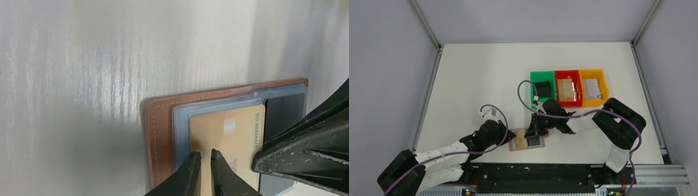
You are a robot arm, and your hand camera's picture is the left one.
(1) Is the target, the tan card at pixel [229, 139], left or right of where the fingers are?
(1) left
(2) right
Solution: 2
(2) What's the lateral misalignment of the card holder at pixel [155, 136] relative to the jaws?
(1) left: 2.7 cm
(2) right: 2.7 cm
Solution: 1
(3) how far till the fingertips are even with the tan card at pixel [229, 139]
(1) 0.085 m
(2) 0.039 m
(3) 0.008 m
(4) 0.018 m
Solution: 4
